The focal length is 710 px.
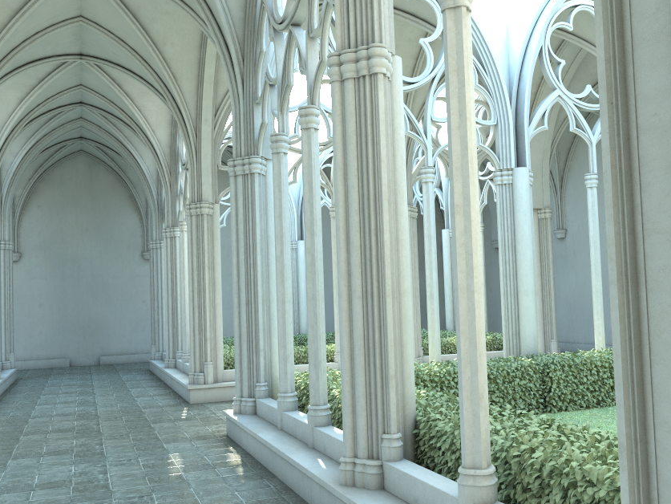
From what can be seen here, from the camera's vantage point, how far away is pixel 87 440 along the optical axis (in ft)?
35.1

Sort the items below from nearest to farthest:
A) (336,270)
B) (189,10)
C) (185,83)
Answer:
(189,10) → (185,83) → (336,270)

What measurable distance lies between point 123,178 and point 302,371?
14.4 meters

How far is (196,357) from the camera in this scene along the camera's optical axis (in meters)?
14.6

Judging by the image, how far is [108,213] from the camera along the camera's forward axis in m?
26.5

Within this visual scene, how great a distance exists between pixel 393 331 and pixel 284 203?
139 inches

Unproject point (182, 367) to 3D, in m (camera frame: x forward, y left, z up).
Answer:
(17.48, 3.73, -2.81)

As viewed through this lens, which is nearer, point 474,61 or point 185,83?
point 474,61

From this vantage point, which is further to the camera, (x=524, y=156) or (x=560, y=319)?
(x=560, y=319)

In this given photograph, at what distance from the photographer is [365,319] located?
5994 millimetres

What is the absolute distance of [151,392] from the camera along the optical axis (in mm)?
16643

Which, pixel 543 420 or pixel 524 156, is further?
pixel 524 156

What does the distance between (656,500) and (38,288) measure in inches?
1011

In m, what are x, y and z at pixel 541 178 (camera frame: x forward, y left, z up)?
(17.62, -5.15, 1.83)

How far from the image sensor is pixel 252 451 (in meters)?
9.04

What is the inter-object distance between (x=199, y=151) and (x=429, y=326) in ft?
21.1

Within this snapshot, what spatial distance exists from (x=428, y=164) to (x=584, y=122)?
3305mm

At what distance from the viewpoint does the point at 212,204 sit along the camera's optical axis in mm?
14978

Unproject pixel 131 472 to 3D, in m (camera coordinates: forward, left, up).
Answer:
(8.42, 2.39, -2.59)

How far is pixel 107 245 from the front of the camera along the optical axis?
1040 inches

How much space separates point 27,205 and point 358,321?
22.7 m

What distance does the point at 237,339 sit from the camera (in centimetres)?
1038

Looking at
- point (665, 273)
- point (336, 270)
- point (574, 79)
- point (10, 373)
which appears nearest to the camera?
point (665, 273)
